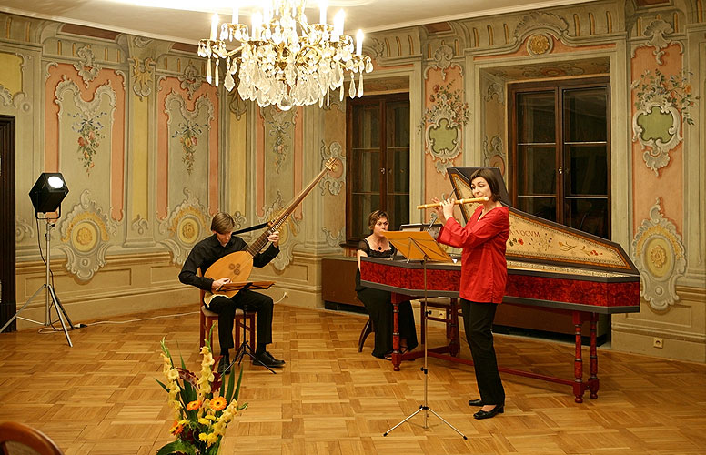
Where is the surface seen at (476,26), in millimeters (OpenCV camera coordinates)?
(1185, -1928, 6793)

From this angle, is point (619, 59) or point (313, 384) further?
point (619, 59)

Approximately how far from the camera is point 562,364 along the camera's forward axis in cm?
562

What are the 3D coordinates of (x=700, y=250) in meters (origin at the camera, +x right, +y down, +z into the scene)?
(2.80, 0.19, 5.69)

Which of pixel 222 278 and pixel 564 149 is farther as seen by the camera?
pixel 564 149

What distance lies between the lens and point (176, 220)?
8.45m

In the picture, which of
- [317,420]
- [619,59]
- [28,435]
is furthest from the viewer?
[619,59]

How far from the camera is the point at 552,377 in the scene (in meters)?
4.96

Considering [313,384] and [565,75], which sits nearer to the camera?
[313,384]

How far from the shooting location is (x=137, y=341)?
6438mm

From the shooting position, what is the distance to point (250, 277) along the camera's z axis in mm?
8555

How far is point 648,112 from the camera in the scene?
5.88 m

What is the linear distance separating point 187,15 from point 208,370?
506cm

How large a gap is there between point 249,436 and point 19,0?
4.24 m

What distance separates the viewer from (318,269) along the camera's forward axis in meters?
8.10

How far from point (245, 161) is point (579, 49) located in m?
4.27

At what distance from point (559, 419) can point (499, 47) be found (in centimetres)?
376

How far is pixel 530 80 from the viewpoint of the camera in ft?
23.2

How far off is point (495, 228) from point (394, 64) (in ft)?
12.0

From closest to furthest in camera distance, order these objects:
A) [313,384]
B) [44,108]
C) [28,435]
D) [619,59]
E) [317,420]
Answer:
[28,435] → [317,420] → [313,384] → [619,59] → [44,108]

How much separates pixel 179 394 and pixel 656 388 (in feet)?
12.4

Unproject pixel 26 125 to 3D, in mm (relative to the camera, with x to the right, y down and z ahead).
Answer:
(-3224, -1012, 6988)

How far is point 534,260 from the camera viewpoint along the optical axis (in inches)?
195
